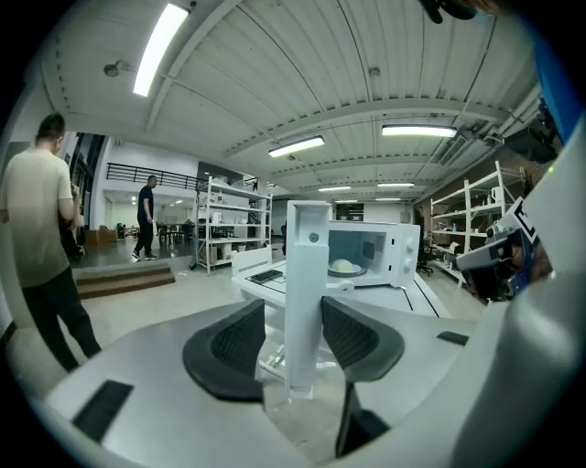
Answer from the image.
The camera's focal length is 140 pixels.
Need depth of the spot at (274, 175) from the camera.
A) 7.3 ft
B) 14.6 ft
=> B
how far away is the spot at (402, 187) from the camera in this shot
A) 3.9 ft
B) 5.7 ft
C) 8.4 ft
D) 12.4 ft
=> D
Roughly how much farther back than the spot at (309, 139) is the spot at (394, 197)?
A) 9.8 ft
B) 3.2 ft
C) 1.8 ft
D) 5.6 ft
=> D
